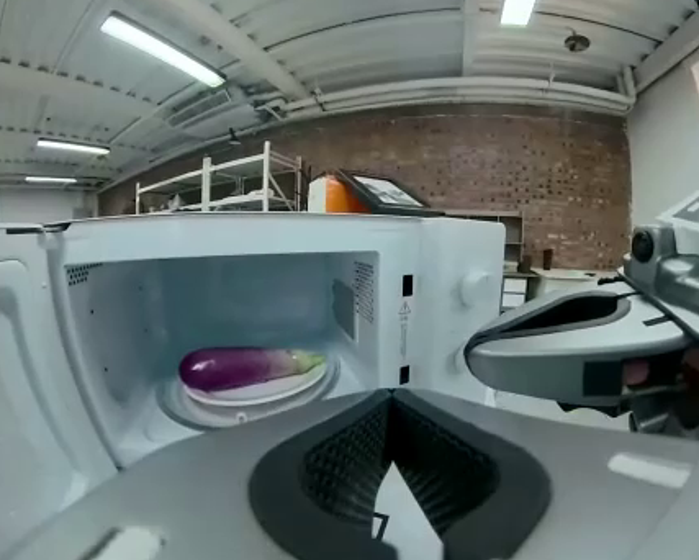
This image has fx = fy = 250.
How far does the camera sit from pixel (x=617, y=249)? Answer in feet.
5.6 feet.
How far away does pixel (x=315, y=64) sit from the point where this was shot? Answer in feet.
7.2 feet.
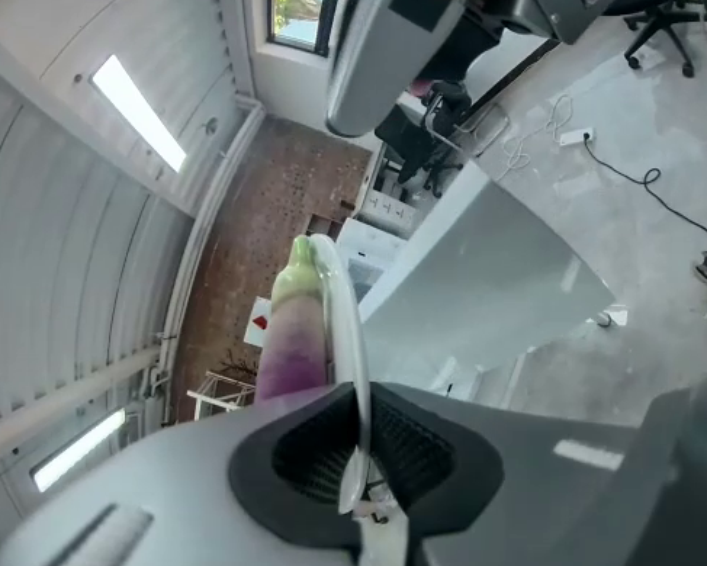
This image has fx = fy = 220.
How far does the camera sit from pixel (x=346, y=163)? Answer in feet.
10.3 feet.
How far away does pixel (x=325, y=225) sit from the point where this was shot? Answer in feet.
9.8 feet.
